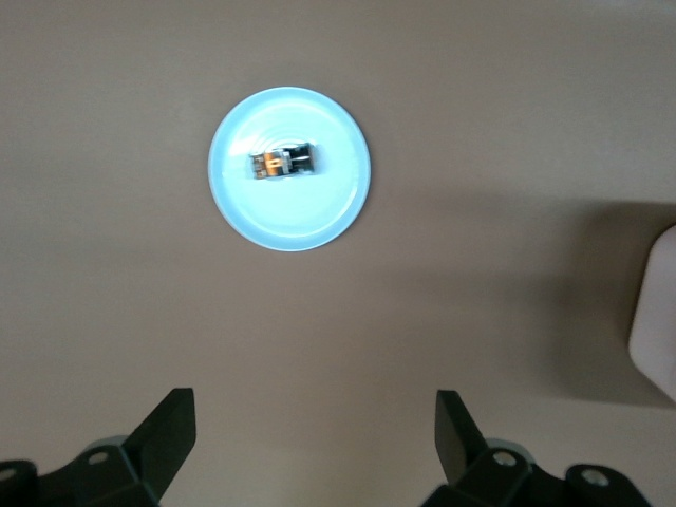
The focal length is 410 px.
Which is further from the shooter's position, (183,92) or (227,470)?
(227,470)

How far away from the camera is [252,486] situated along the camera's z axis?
0.584m

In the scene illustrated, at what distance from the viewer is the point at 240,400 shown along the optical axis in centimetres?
55.5

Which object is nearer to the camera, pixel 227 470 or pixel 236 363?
pixel 236 363

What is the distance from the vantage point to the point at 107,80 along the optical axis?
0.477 m

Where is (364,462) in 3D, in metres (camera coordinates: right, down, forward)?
(0.033, 0.283, 0.565)

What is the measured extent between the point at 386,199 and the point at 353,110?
0.109 meters

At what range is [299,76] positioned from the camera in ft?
1.525

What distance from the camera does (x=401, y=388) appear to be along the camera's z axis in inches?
21.21

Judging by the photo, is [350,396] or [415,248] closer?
[415,248]

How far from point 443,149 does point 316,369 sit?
0.318 m

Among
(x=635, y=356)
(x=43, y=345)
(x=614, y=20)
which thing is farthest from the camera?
(x=43, y=345)

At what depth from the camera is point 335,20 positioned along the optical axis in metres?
0.450

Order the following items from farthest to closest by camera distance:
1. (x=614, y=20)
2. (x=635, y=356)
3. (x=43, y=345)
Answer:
(x=43, y=345) → (x=635, y=356) → (x=614, y=20)

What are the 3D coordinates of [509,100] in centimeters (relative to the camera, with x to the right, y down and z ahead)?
(18.9, -17.7, 45.7)

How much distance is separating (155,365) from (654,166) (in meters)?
0.664

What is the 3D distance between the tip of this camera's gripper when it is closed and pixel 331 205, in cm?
34.6

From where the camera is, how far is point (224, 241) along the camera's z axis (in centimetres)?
51.0

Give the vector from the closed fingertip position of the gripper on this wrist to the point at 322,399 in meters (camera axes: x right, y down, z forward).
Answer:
(-0.015, 0.128, 0.384)

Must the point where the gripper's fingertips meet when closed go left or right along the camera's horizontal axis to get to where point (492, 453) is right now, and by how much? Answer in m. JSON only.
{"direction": "right", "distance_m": 0.051}

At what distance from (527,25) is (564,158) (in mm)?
151

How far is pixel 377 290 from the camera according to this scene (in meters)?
0.512

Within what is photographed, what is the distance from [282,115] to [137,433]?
1.349 ft

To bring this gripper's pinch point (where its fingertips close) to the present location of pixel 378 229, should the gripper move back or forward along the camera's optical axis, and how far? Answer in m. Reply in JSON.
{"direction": "forward", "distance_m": 0.332}

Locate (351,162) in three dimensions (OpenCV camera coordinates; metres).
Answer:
(0.011, -0.111, 0.474)

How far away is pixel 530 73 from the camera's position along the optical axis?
45.0 cm

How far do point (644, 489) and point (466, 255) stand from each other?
41.2cm
